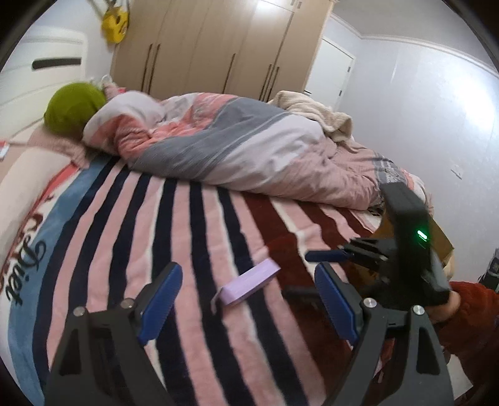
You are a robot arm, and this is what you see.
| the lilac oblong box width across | 3.0 cm |
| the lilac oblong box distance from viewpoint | 24.0 cm |
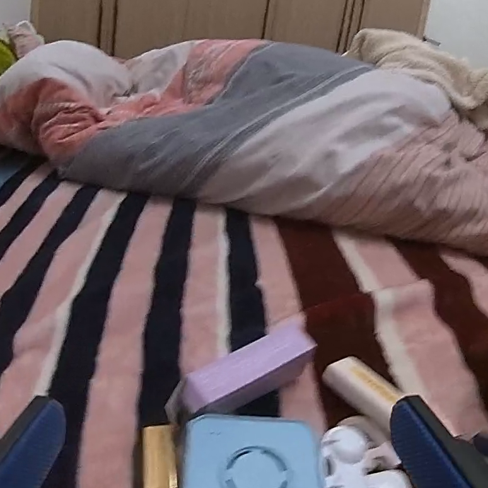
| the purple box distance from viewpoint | 23.9 cm |
